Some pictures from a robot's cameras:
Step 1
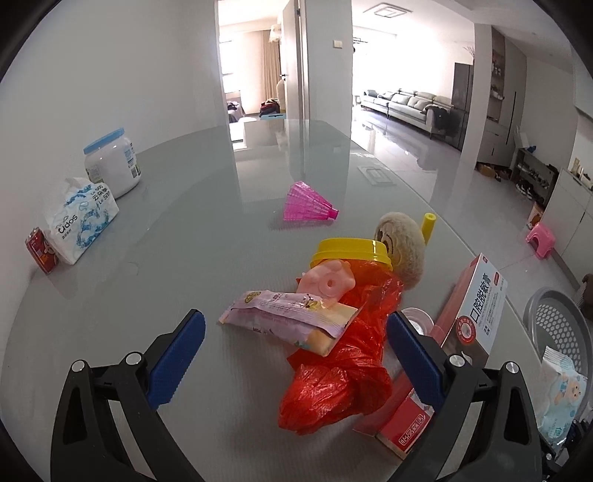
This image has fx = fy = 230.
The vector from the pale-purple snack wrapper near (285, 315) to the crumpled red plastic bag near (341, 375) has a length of 0.052 metres.
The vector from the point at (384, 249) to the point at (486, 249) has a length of 1.782 metres.
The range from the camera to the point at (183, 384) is 0.153 metres.
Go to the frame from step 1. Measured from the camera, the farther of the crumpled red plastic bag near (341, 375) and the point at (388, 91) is the point at (388, 91).
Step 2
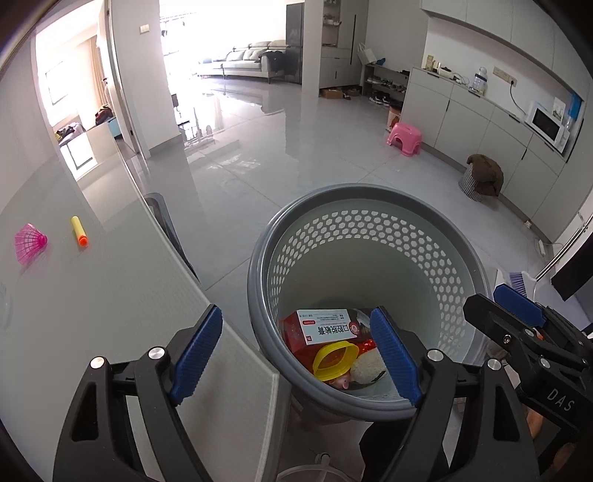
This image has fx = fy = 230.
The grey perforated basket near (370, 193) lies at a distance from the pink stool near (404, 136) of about 1.963 metres.
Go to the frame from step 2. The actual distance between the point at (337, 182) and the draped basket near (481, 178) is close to 1.224 metres.
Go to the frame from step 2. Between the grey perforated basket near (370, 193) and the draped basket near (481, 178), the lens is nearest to the grey perforated basket.
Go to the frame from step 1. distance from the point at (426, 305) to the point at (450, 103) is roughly 4.868 metres
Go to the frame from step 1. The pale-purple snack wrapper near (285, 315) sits 0.137 metres from the camera.
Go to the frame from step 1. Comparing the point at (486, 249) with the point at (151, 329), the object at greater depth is the point at (486, 249).
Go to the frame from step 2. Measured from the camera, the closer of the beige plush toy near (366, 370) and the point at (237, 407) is the point at (237, 407).
